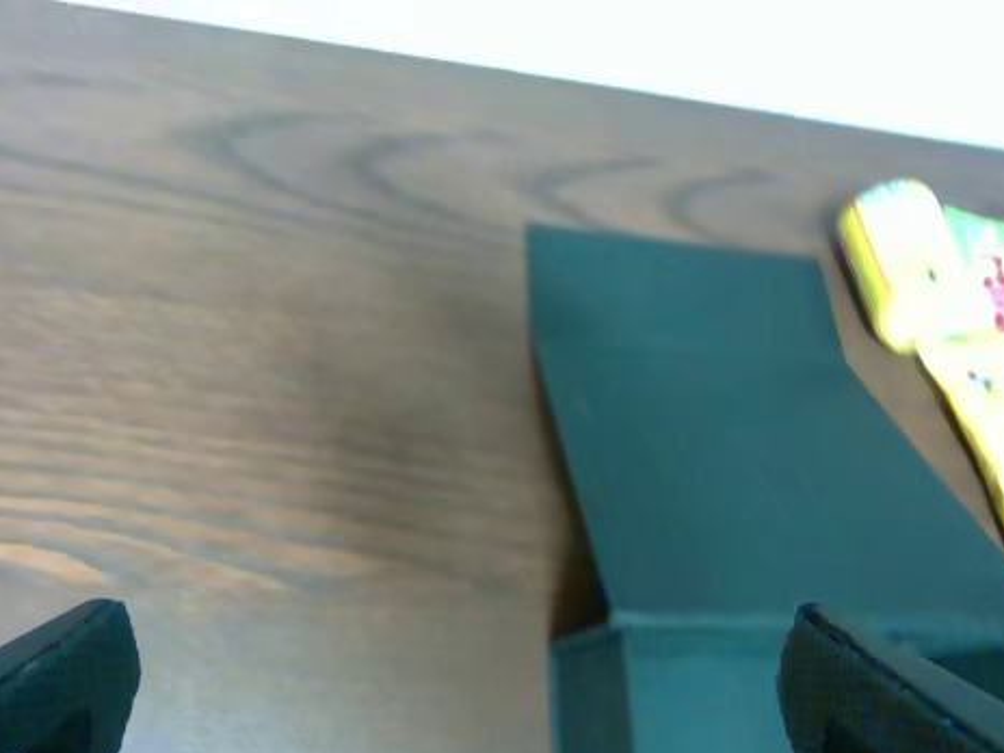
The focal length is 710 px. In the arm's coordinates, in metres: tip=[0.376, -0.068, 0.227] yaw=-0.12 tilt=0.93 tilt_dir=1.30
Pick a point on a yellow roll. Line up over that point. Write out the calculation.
Yellow roll: at (901, 258)
Where the gripper would land: (340, 703)
Gap right in the picture ≈ 0.311 m
Gap up in the picture ≈ 0.245 m
Picture right, in the arm's axes = (cos(yaw), sin(yaw)) = (cos(-0.12), sin(-0.12)) = (0.993, -0.120)
Picture up, in the arm's axes = (-sin(yaw), cos(yaw)) = (0.120, 0.993)
Move = gap right · picture right + gap up · picture up = 0.311 · (0.993, -0.120) + 0.245 · (0.120, 0.993) = (0.338, 0.206) m
Goal = tip + move = (0.376, -0.068) + (0.338, 0.206) = (0.714, 0.138) m
Length of the move = √(0.338² + 0.206²) = 0.396 m
Lined up to begin with (within 0.02 m)? 0.396 ≥ 0.02, so no
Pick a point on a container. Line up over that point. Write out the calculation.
Container: at (706, 433)
Where the gripper would land: (340, 703)
Gap right in the picture ≈ 0.175 m
Gap up in the picture ≈ 0.128 m
Picture right, in the arm's axes = (cos(yaw), sin(yaw)) = (cos(-0.12), sin(-0.12)) = (0.993, -0.120)
Picture up, in the arm's axes = (-sin(yaw), cos(yaw)) = (0.120, 0.993)
Move = gap right · picture right + gap up · picture up = 0.175 · (0.993, -0.120) + 0.128 · (0.120, 0.993) = (0.189, 0.106) m
Goal = tip + move = (0.376, -0.068) + (0.189, 0.106) = (0.565, 0.038) m
Length of the move = √(0.189² + 0.106²) = 0.217 m
Lined up to begin with (within 0.02 m)? 0.217 ≥ 0.02, so no
